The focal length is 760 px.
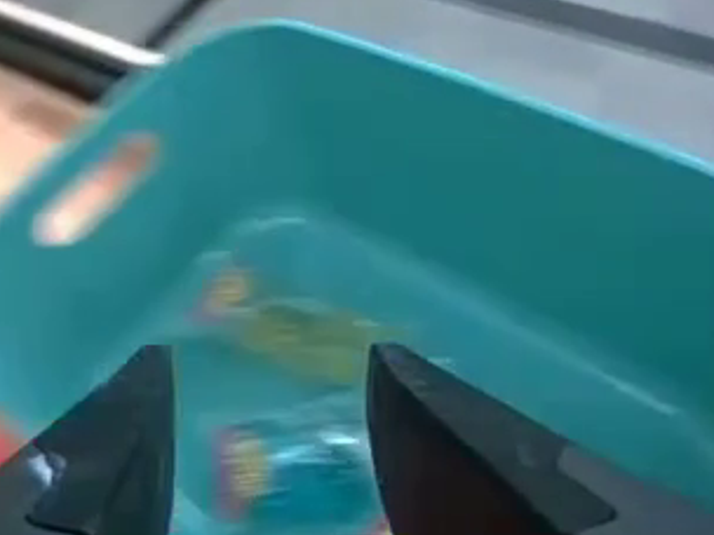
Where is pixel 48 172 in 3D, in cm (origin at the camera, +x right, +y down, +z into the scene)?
(-9.1, -2.8, 21.4)

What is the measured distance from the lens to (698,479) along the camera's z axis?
0.725ft

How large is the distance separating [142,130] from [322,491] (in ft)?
0.408

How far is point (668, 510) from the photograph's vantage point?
0.230 feet

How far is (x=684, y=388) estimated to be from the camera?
8.99 inches

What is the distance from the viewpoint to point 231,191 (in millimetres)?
271

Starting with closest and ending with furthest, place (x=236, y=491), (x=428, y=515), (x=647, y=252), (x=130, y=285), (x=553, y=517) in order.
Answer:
1. (x=553, y=517)
2. (x=428, y=515)
3. (x=647, y=252)
4. (x=236, y=491)
5. (x=130, y=285)

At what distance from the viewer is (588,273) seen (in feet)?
0.747

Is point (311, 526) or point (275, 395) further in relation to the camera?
point (275, 395)

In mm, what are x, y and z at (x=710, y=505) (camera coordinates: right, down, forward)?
(89, 61, 216)

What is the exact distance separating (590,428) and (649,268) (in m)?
0.051

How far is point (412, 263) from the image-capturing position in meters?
0.270

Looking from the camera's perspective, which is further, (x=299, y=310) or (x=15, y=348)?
(x=299, y=310)

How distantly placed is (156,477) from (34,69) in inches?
13.26

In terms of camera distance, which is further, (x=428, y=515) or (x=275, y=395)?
(x=275, y=395)

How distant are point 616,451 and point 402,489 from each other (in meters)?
0.149

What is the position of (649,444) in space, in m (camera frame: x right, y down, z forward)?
(0.079, 0.049, 0.229)

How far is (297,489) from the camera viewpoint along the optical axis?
0.229 m

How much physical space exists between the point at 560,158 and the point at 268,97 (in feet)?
0.316

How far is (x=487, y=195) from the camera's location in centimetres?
23.3

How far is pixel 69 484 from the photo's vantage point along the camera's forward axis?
0.063 m

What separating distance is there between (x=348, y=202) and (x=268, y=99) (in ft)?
0.155

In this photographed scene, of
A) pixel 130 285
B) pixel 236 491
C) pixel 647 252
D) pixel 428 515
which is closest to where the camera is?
pixel 428 515
